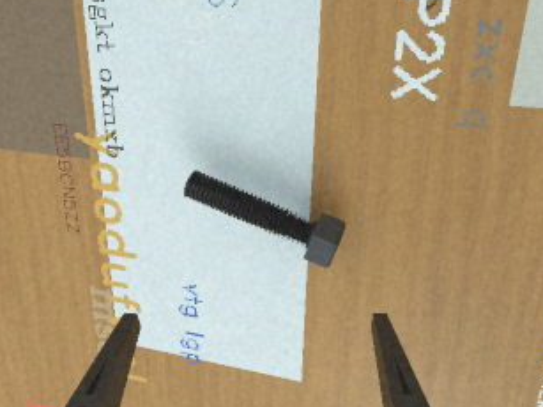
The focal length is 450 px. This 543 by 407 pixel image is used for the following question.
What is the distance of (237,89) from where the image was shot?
170 mm

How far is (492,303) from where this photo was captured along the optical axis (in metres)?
0.18

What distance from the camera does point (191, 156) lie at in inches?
7.34

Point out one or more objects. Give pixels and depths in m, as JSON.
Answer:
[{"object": "bolt", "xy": [269, 216], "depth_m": 0.173}]

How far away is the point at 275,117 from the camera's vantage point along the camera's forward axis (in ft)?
0.56

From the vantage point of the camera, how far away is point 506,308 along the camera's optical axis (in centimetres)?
17.5

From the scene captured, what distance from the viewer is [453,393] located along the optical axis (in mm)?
196

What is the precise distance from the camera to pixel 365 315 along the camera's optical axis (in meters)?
0.19

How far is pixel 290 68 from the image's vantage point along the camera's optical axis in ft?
0.53

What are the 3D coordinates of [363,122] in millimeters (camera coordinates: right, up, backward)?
(34, 30, -162)
